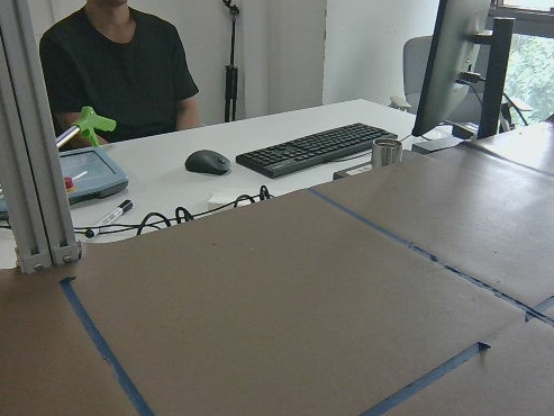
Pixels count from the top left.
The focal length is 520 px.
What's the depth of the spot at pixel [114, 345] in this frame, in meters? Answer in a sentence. Looking through the camera, the spot at pixel [114, 345] is about 0.508 meters away.
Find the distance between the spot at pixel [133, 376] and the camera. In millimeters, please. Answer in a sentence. Seen from the camera, the spot at pixel [133, 376] lies at a depth of 470 millimeters.
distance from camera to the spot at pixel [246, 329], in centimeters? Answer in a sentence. Looking through the camera, the spot at pixel [246, 329] is about 53.0 centimeters away.
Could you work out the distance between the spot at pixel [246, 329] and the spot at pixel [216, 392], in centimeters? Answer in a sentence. The segment joining the spot at pixel [246, 329] and the spot at pixel [216, 392] has a length of 8.9 centimeters.
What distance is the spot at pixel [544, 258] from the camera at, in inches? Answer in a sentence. Looking through the camera, the spot at pixel [544, 258] is about 26.0 inches away.
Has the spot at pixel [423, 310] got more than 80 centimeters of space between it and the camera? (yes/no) no
